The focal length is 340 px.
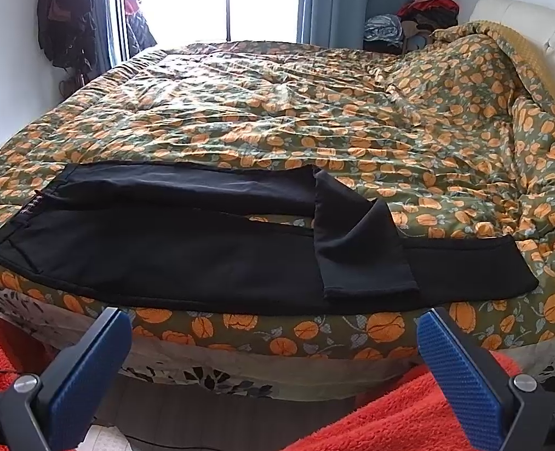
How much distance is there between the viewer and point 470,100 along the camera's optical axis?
986 millimetres

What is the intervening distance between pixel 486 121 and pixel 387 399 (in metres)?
1.005

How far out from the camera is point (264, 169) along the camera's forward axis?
0.740 m

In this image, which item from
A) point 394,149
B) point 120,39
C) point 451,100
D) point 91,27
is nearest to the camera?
point 394,149

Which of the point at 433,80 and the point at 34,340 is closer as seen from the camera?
the point at 34,340

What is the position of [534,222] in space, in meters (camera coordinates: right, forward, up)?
(0.520, 0.538, 0.000)

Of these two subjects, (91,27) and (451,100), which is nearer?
(451,100)

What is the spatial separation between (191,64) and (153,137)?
859mm

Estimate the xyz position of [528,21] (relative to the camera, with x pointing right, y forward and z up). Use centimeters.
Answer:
(106.7, 92.7, 84.3)

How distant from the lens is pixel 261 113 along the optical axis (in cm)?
102.9

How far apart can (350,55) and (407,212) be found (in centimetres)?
142.5

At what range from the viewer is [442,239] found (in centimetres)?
53.7

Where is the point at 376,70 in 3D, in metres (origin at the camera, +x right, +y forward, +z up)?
(0.474, 1.443, 0.736)

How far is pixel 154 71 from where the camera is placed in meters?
1.381

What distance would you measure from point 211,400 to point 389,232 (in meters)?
0.622

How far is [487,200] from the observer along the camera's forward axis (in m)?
0.644

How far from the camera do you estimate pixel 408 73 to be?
1237mm

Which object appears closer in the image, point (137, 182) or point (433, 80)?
point (137, 182)

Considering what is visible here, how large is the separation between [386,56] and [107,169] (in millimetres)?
1661

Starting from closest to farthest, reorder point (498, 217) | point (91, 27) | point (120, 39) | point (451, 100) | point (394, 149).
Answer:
point (498, 217) → point (394, 149) → point (451, 100) → point (91, 27) → point (120, 39)

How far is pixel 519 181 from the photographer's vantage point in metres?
0.695

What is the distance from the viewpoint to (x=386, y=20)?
7.190ft

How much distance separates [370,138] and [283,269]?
1.799 feet
